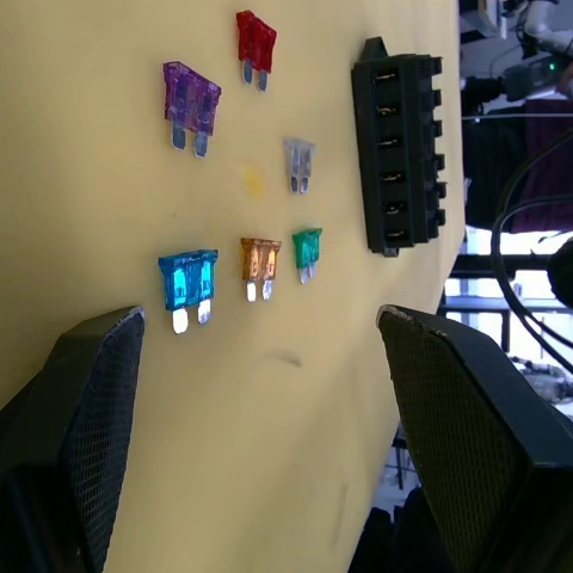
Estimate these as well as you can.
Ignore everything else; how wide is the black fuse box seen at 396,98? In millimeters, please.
About 38 millimeters.
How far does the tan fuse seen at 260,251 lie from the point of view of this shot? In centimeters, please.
About 14.2 centimeters.
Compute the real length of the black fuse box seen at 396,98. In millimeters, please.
About 92 millimeters.
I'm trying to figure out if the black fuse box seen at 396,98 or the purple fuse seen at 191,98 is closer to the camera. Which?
The purple fuse.
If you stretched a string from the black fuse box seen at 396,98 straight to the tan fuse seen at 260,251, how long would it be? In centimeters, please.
About 13.1 centimeters.
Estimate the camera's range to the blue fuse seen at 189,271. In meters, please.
About 0.112 meters.
